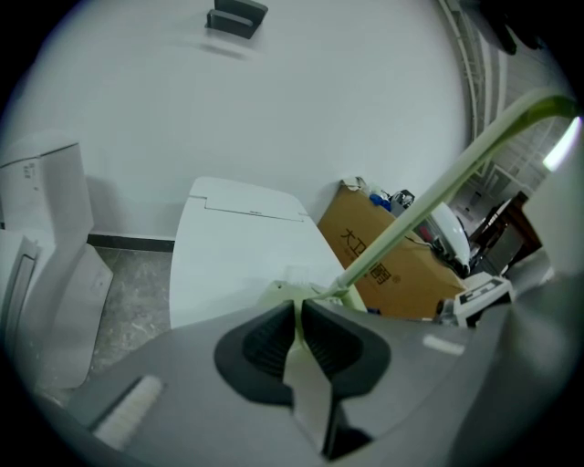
In this picture, how far from the camera is the point at (266, 146)?

50.9 cm.

Tell me how far into the scene the point at (388, 165) sits, measured from the camera.

80.9 cm.

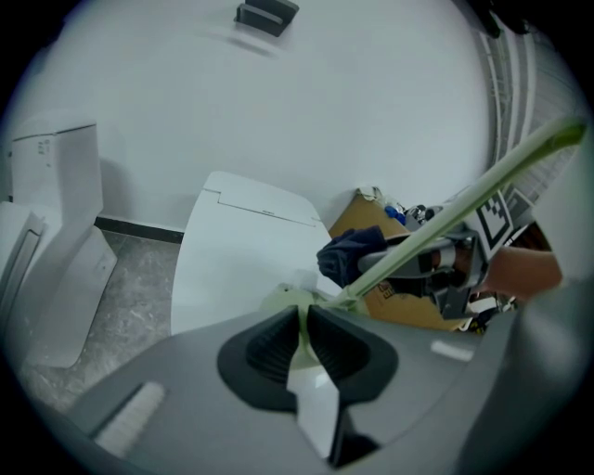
In this picture, how far from the camera is the point at (284, 160)?

54.9 cm.

Tell me how far into the scene the point at (256, 207) sits, measured from the camera.

37.9 cm.

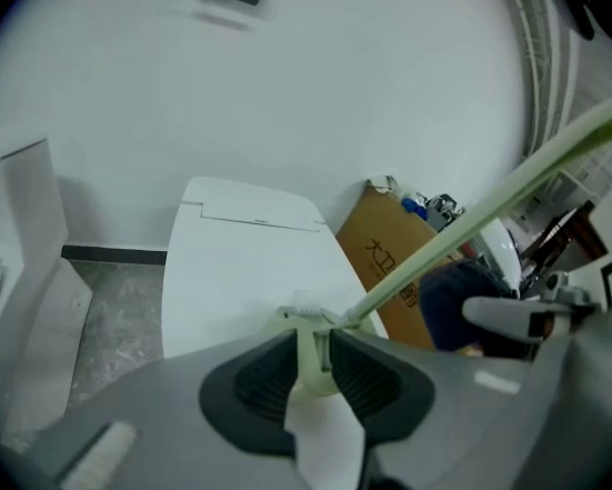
In this picture, how far from the camera is the point at (372, 158)?

67.7 cm.

Tell me how far into the scene the point at (170, 198) sits, measured from the camera.

50.7 cm.

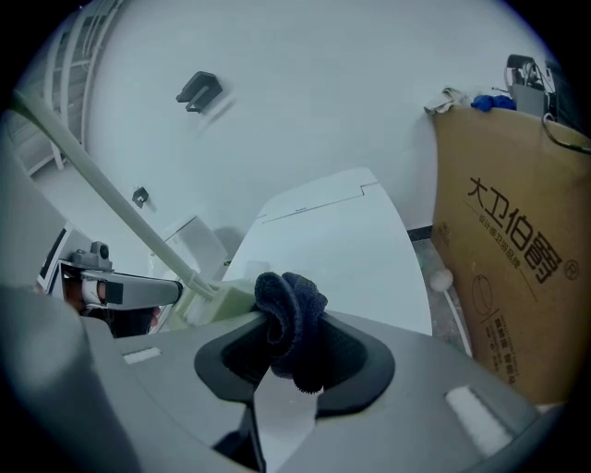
In this picture, how far from the camera is the point at (335, 302)?

16.7 cm.

Tell me how far into the scene the point at (379, 152) sits, measured from the camera.

43.8 cm.

